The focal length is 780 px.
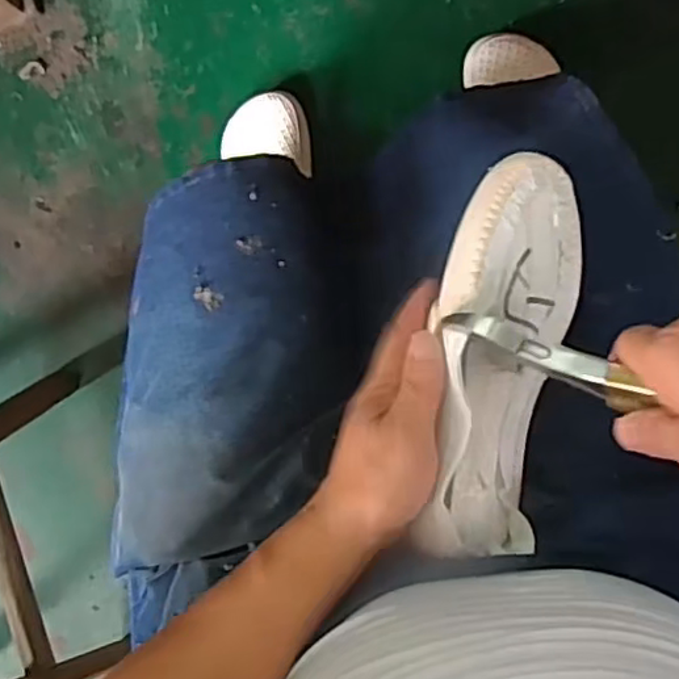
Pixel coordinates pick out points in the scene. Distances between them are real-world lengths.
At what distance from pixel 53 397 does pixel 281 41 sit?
550 millimetres

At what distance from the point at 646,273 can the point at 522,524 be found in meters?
0.17

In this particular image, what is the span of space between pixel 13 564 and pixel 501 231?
2.275 ft

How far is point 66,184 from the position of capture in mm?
1047

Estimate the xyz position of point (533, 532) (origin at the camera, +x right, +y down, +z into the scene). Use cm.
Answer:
(11.2, 11.1, 44.4)

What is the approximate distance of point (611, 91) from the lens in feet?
3.19

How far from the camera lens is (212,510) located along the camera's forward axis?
45.1 centimetres

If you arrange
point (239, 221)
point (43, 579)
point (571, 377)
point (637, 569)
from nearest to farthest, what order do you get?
point (571, 377) < point (637, 569) < point (239, 221) < point (43, 579)

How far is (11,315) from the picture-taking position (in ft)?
3.47

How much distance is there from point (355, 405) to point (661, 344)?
0.17 meters

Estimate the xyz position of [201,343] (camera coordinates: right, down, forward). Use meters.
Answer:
(-0.086, 0.003, 0.479)

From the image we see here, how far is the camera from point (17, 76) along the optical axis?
1.06 metres

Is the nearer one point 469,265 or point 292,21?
point 469,265

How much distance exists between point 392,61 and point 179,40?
0.28m

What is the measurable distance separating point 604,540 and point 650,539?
2.3 centimetres

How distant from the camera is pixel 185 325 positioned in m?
0.48

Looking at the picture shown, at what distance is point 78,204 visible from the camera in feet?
3.44

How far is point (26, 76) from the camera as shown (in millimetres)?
1054

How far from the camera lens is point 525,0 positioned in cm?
98.9

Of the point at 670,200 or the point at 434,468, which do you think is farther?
the point at 670,200

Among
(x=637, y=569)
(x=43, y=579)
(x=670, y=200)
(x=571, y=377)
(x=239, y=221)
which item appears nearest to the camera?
(x=571, y=377)

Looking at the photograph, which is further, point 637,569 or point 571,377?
point 637,569

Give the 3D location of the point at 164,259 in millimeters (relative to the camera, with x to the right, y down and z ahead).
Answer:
(-114, -52, 503)
